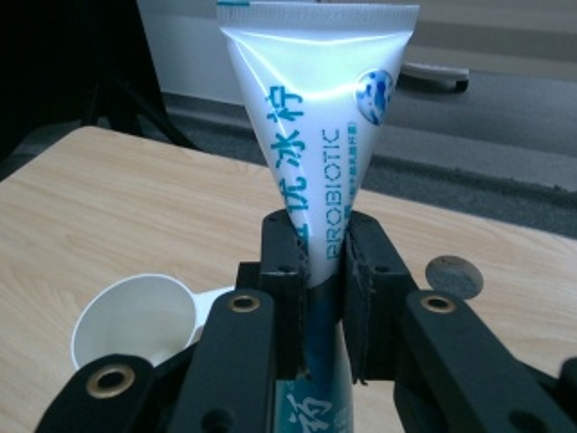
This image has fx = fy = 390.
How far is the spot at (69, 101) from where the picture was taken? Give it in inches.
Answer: 59.5 in
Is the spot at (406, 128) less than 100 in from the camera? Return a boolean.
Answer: True
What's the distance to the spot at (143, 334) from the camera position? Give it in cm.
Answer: 27.6 cm
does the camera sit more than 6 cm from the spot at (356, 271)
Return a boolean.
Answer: True
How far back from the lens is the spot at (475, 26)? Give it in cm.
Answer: 114.3 cm
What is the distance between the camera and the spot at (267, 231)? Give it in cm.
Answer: 9.3 cm
